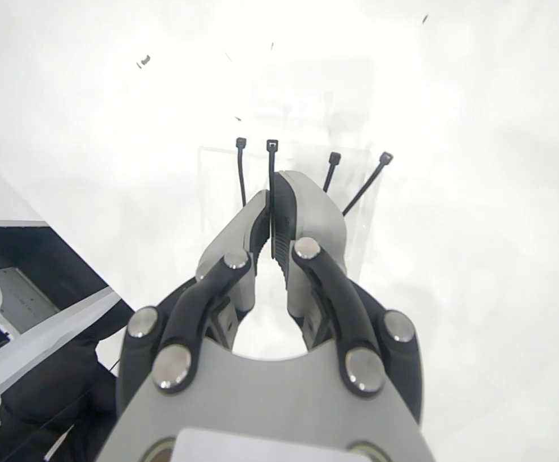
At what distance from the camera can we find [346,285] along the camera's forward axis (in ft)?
0.271

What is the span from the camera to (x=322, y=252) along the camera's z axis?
3.63 inches

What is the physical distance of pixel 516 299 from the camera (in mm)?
162

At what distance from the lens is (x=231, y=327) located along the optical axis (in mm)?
91

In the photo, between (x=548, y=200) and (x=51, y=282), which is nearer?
(x=548, y=200)

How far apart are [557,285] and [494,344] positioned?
52 millimetres

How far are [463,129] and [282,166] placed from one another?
0.326 ft

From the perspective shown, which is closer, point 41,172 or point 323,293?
point 323,293

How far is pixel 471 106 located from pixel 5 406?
114.7cm

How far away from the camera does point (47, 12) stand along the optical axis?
0.148 meters

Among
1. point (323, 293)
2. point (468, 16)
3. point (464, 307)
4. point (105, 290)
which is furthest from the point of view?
point (105, 290)

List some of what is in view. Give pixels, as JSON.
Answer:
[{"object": "clear holder", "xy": [223, 181]}, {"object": "black zip tie", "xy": [271, 159]}]

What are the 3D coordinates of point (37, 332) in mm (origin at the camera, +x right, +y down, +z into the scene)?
(-309, 125, 339)

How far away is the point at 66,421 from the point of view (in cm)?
78.6

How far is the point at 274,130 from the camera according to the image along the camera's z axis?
14.9 cm

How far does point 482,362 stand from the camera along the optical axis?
188 mm

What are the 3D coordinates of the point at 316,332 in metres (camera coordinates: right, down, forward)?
(0.012, 0.031, 0.087)

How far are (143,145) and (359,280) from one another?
18.6 cm
